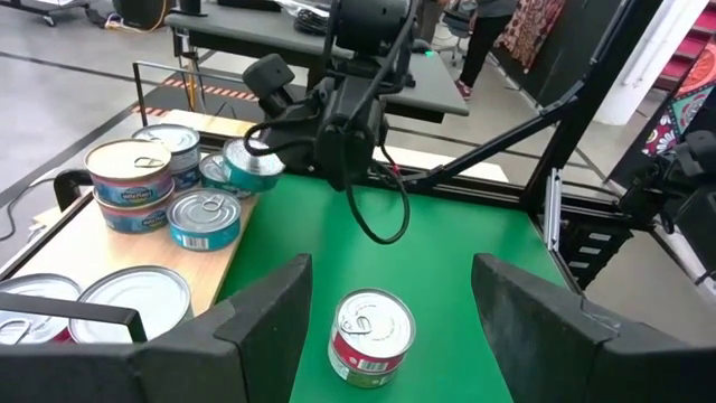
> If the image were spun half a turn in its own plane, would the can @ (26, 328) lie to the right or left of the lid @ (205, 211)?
Right.
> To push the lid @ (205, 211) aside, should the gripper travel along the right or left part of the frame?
Left.
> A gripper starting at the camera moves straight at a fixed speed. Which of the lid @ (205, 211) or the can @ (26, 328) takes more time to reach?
The lid.
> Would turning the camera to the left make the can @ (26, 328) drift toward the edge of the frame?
No.
